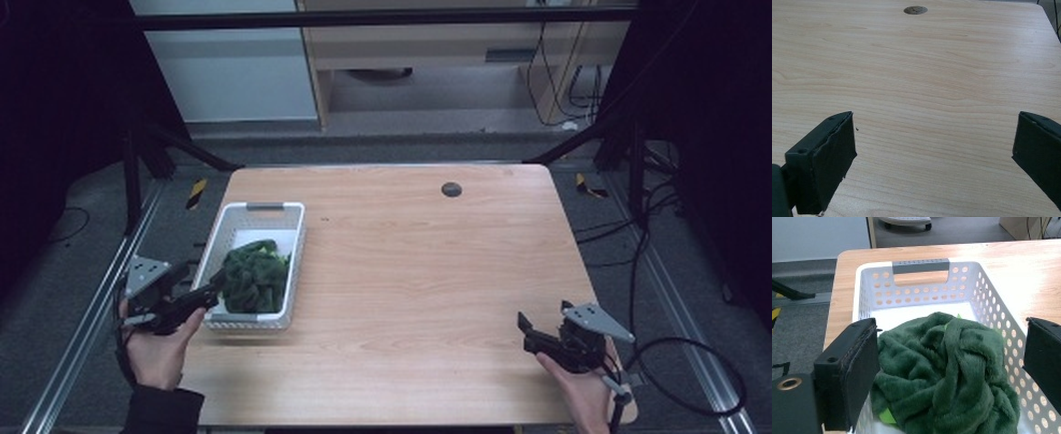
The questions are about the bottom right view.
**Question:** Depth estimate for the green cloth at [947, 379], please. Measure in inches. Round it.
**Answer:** 7 in

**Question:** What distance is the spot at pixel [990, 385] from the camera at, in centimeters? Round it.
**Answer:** 21 cm

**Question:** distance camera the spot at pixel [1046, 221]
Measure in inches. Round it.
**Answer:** 57 in

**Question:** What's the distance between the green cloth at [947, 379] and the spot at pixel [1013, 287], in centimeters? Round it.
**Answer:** 28 cm

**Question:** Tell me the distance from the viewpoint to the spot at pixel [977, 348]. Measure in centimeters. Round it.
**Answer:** 18 cm

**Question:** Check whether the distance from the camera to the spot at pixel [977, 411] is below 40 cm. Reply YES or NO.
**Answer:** YES

